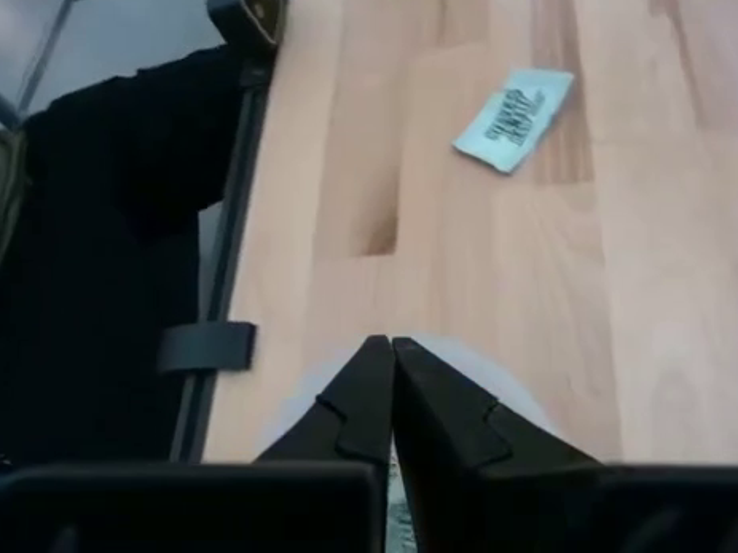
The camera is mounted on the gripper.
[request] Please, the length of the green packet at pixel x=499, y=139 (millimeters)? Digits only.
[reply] 61
